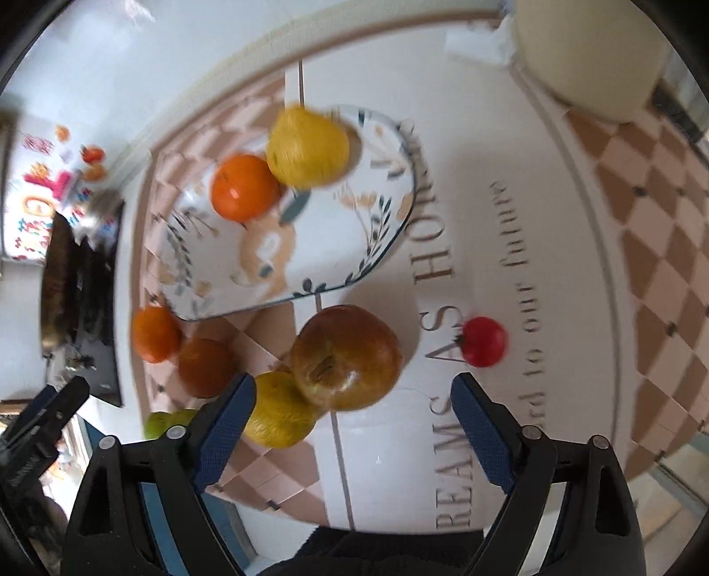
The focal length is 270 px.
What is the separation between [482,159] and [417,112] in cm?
7.3

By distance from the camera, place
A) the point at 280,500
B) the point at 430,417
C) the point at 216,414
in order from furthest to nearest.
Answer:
the point at 280,500
the point at 430,417
the point at 216,414

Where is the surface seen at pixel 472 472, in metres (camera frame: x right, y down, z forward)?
(0.087, 0.125, 0.157)

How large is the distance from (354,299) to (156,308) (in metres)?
0.222

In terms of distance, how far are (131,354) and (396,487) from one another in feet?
1.321

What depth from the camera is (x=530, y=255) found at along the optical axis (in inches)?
6.21

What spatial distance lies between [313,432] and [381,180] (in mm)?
201

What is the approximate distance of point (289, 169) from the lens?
166 mm

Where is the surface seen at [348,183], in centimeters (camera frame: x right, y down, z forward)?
(-0.3, -9.1, 19.9)

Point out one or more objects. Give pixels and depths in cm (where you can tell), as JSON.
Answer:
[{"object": "brown apple", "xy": [346, 356], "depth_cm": 14.1}, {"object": "cream utensil holder", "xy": [584, 58]}, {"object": "crumpled tissue", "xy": [474, 42]}, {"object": "patterned oval plate", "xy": [380, 247], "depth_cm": 16.7}, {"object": "red cherry tomato", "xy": [482, 341], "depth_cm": 14.5}]

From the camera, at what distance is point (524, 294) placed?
15.8cm

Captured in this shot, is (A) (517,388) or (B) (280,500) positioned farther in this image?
(B) (280,500)

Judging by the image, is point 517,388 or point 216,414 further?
point 517,388

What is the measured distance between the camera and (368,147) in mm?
190

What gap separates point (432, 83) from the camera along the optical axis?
7.43 inches

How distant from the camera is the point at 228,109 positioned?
0.282m

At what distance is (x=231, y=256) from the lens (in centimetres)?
23.4

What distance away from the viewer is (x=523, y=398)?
0.151m
